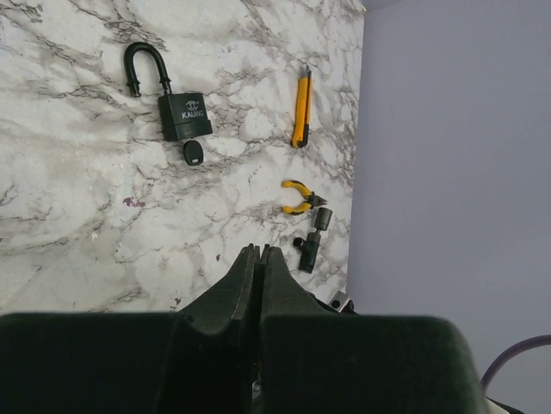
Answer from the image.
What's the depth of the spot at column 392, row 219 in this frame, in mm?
797mm
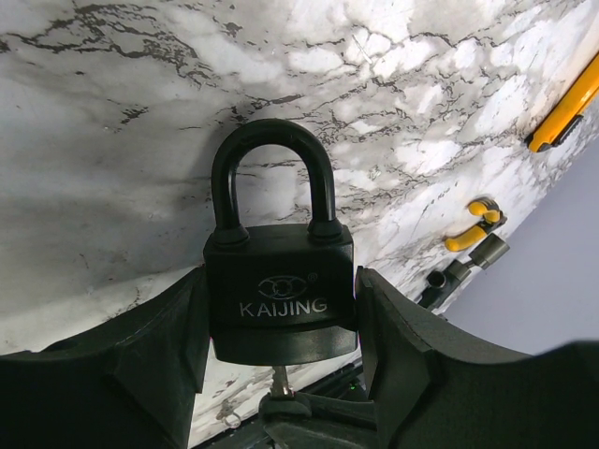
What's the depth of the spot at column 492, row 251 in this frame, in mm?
432mm
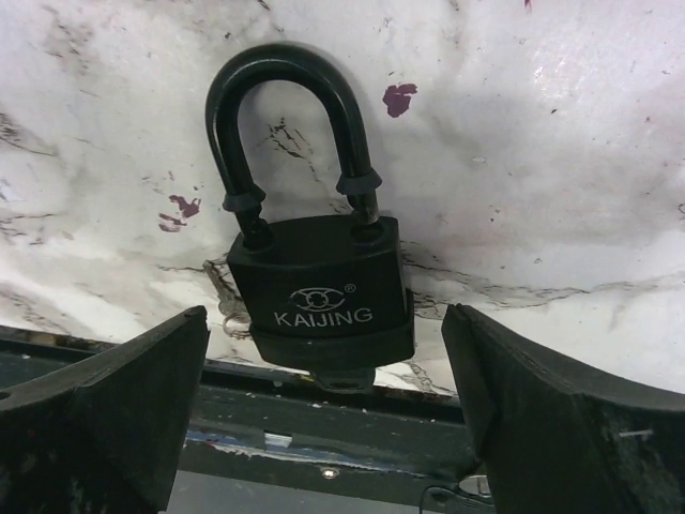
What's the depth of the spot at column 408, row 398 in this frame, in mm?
222mm
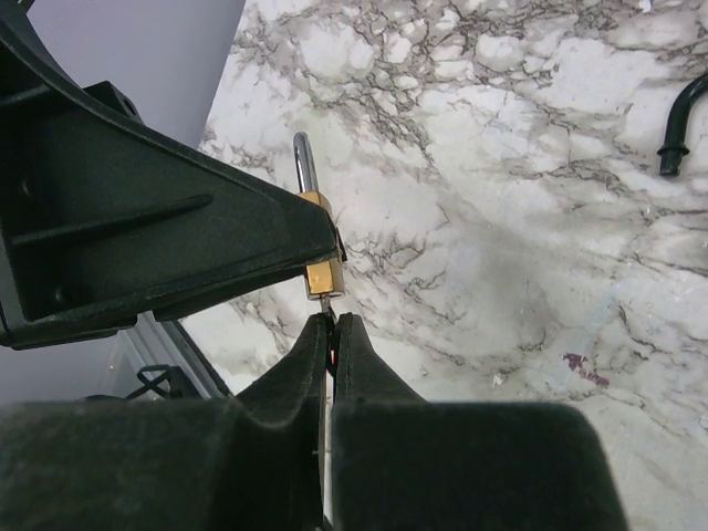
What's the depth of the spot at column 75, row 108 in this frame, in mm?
118mm
